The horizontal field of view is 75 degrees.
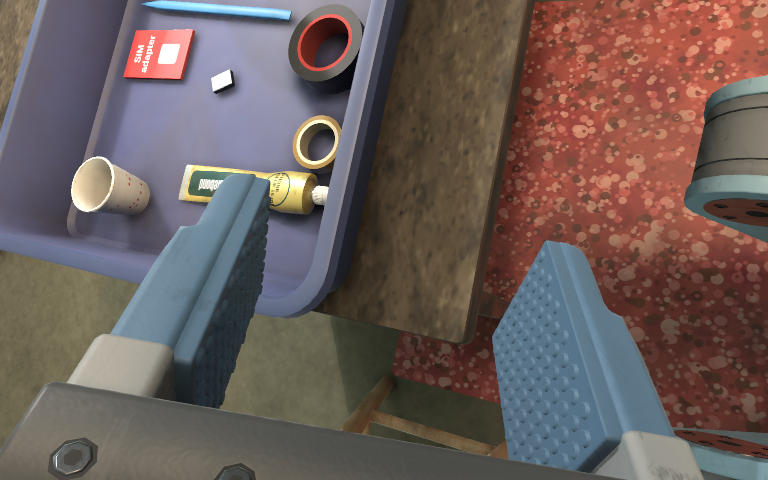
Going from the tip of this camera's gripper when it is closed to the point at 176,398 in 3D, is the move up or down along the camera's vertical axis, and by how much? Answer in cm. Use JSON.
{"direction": "down", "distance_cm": 1.9}

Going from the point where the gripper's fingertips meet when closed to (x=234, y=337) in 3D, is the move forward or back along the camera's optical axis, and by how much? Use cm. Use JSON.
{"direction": "back", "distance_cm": 2.4}

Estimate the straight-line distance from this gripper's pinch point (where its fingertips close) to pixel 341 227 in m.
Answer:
0.124

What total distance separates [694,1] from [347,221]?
1042 millimetres

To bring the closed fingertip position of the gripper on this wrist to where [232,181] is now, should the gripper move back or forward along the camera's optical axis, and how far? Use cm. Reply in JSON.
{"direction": "back", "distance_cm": 2.0}

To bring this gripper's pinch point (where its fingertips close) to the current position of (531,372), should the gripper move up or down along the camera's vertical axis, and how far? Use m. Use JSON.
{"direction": "down", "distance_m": 0.023}

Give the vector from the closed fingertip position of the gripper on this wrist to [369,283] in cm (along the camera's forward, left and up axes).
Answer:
(17.0, 1.1, -1.9)

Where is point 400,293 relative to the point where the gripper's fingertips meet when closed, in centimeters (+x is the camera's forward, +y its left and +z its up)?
(16.2, -0.7, -2.4)

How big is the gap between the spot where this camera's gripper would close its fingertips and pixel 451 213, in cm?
16.5

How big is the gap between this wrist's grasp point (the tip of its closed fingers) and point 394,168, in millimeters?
184

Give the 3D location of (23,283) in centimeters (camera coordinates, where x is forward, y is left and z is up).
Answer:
(153.8, 109.7, -13.2)

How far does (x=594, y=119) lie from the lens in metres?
1.012

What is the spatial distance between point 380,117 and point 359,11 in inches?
3.25

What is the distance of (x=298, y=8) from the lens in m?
0.355

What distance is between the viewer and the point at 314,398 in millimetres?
1125

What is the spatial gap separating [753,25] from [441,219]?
99.7cm

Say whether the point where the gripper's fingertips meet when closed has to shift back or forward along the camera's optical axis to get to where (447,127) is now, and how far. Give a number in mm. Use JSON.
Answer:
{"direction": "forward", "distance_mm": 169}

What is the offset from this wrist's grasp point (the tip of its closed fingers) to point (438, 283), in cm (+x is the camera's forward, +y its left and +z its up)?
(15.5, -2.8, -1.8)

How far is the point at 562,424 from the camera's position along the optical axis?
0.097 metres

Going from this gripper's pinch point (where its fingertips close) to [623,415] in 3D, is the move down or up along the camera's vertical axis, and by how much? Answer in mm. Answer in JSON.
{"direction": "down", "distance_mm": 23}
